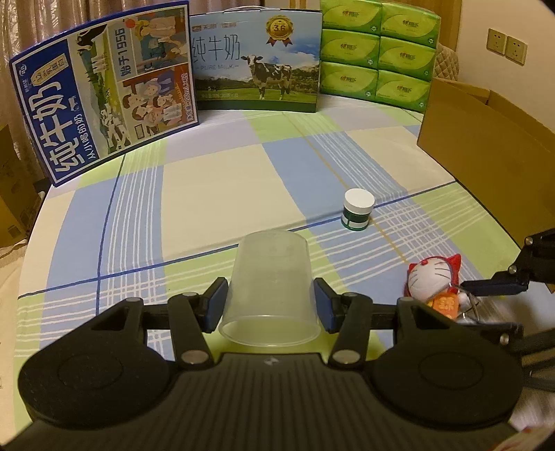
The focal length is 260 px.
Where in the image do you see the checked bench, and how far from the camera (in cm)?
(215, 180), 31.1 cm

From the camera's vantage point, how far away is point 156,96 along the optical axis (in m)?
0.344

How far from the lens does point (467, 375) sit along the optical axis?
1.65 inches

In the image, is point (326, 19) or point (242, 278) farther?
point (326, 19)

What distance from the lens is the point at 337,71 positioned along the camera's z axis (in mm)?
500

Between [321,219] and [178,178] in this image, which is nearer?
[321,219]

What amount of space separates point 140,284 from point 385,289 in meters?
0.217

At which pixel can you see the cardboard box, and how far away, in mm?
[485, 146], 247 mm

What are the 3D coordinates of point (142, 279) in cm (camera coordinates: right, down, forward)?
(-11.7, 5.4, 21.1)

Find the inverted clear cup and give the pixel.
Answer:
(270, 277)

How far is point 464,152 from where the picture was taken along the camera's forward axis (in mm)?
289

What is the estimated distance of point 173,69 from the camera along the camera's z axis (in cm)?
33.4

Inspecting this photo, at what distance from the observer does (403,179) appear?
1.037 feet

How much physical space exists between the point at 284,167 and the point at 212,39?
0.930 ft

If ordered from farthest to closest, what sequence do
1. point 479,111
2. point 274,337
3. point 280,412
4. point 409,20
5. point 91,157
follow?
point 409,20, point 91,157, point 479,111, point 274,337, point 280,412

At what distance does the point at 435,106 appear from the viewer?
317 mm

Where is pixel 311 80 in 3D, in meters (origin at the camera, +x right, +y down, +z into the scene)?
(0.073, -0.251, 0.415)

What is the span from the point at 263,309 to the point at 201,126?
0.383 meters

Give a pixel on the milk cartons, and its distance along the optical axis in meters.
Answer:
[256, 58], 0.395 meters

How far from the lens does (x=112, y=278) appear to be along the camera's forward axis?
20.9cm

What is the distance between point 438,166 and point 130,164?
1.570 ft
